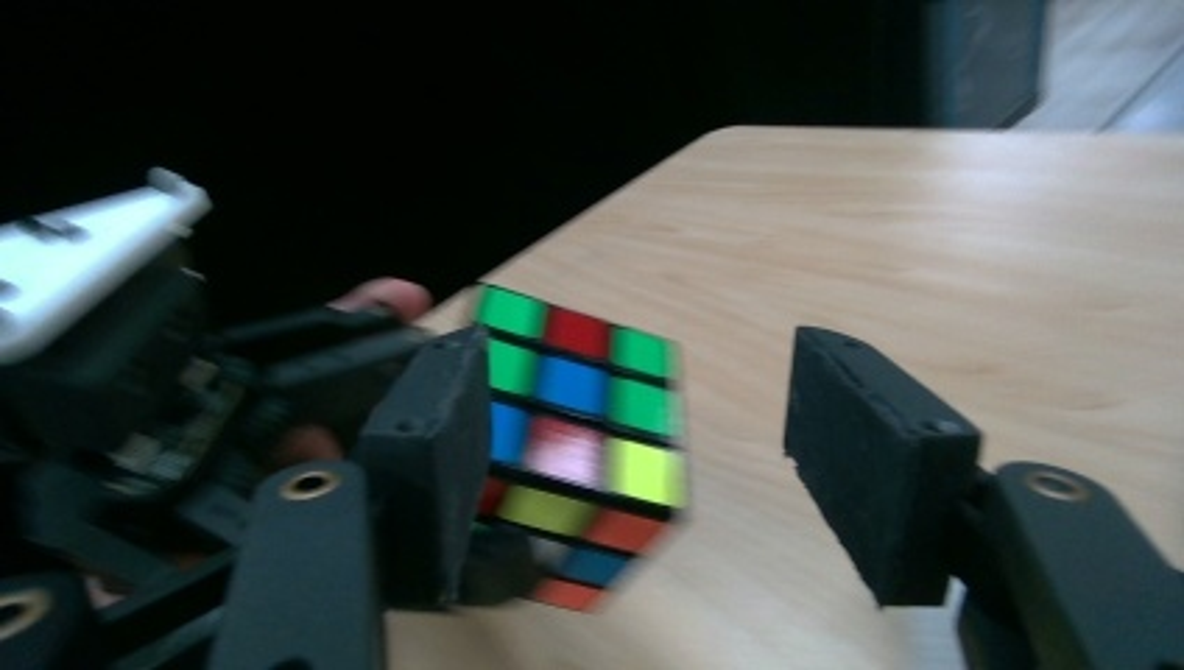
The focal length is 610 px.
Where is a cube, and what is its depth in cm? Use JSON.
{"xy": [585, 484], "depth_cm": 13.0}
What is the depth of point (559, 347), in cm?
15.5
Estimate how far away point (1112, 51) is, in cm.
185.8
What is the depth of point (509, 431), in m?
0.134
